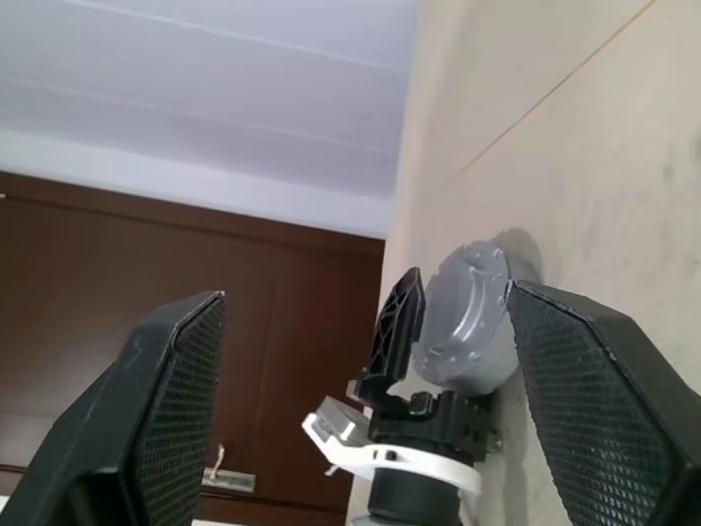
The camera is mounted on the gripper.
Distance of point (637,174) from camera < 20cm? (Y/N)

N.

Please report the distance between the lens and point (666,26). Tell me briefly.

Close to 22.9cm.

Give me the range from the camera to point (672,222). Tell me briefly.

Approximately 21.1cm.

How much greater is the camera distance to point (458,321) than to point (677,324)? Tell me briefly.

Approximately 9.3cm.

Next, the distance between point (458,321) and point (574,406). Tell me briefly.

About 21.4cm apart.

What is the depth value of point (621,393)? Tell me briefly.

Around 7.0cm.

